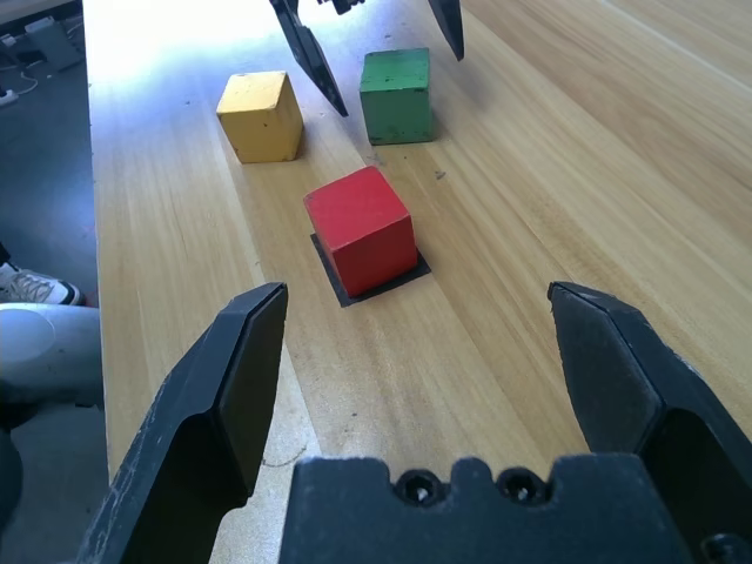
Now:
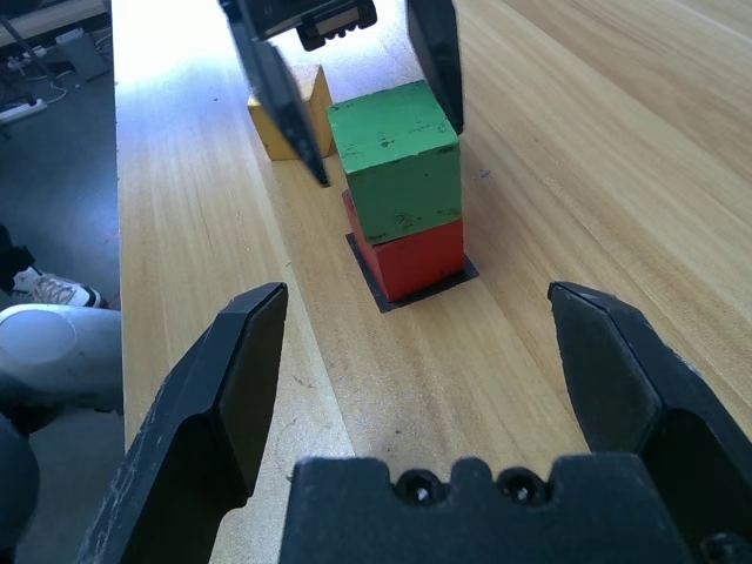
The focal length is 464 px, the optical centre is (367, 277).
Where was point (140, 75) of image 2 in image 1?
[114, 76]
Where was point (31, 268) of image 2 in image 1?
[7, 264]
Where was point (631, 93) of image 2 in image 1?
[576, 100]
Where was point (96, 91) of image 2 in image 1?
[69, 81]
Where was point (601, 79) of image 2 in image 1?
[550, 86]
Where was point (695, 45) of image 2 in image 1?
[635, 54]
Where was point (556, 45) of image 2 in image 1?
[511, 52]
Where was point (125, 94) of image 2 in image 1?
[99, 96]
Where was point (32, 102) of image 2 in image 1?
[2, 93]
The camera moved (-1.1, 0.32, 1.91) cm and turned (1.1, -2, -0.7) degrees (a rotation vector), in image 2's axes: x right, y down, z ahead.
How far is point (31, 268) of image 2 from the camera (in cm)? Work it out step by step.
In image 1: (7, 264)
Lens distortion: small
With the camera's turn undone = (7, 264) rotated by (-1.1, 2, 0.7) degrees = (33, 269)
Disparity in x = 33 - 31 = 2 px, too small to triangulate
Estimated depth ≈ 133.3 cm
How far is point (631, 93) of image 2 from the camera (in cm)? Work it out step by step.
In image 1: (576, 100)
Lens distortion: small
With the camera's turn undone = (576, 100) rotated by (-1.1, 2, 0.7) degrees = (596, 110)
Disparity in x = 596 - 631 = -35 px
Pixels from centre = 596 - 367 = 229 px
Depth = (focal length × move right - pixels from centre × move ahead) / disparity = (464 × (-1.1) - 229 × 1.91) / (-35) = (-510.4 - 437.39) / (-35) = -947.79 / (-35) = 27.1 cm
